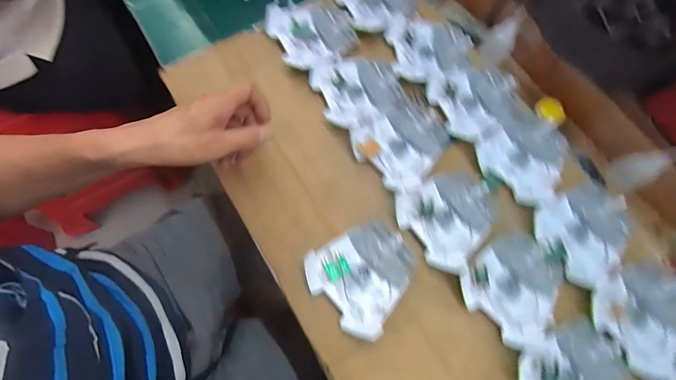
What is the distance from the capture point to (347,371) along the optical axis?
1.260 ft

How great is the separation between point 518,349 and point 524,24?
0.38 meters

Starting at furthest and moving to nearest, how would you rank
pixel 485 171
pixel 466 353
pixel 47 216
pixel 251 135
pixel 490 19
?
1. pixel 47 216
2. pixel 490 19
3. pixel 485 171
4. pixel 466 353
5. pixel 251 135

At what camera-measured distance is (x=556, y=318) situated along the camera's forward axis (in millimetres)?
413

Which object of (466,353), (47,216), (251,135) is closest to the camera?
(251,135)

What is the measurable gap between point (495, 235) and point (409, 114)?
0.17 meters

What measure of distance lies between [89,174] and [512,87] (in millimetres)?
510

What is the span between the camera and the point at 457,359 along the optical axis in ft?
1.34

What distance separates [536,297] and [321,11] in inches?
17.49

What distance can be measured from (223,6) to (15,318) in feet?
1.50

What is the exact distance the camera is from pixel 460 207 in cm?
44.1

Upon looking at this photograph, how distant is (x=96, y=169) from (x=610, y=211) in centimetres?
56.7

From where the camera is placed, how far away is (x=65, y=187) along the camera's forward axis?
0.34 meters

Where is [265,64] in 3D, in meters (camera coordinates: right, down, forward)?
(-0.096, -0.165, 0.472)

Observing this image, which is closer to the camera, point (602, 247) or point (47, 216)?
point (602, 247)

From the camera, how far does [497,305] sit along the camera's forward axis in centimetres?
41.0

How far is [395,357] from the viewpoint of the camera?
0.40 metres

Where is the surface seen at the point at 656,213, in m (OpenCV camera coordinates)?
(0.378, 0.027, 0.476)

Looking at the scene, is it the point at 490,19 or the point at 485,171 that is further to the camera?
the point at 490,19

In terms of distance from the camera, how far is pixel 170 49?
494 millimetres

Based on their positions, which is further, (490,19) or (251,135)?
(490,19)

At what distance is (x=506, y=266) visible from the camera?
427mm

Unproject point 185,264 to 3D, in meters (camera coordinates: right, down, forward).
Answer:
(-0.227, 0.110, 0.528)
